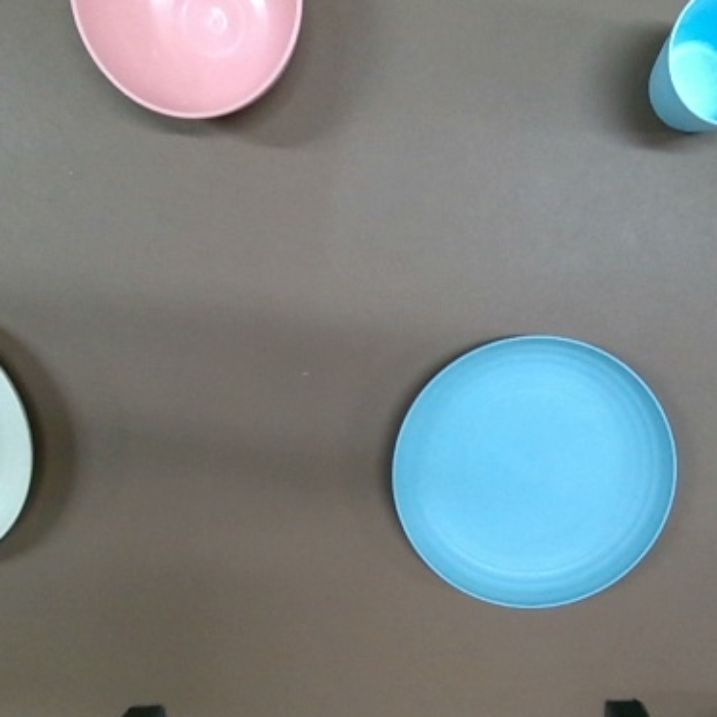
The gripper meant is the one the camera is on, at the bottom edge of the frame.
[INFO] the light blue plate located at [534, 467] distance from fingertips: 389 millimetres
